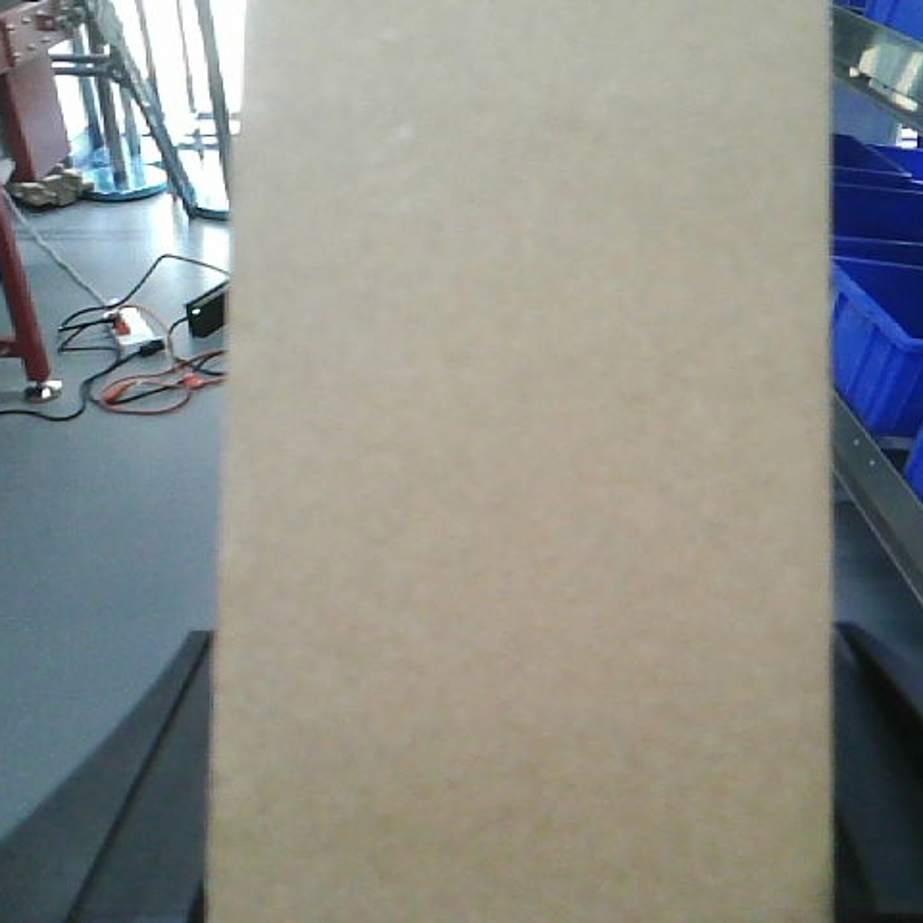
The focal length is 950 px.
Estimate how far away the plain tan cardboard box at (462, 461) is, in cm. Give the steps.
True span ≈ 5.0 cm
Opposite edges: (224, 461), (829, 461)
Span in pixels = 829 - 224 = 605 px
Depth = focal length · true span / span in pixels = 950 · 5.0 / 605 = 7.9 cm
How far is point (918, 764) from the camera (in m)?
0.087
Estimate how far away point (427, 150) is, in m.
0.081
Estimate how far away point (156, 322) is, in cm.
247.8
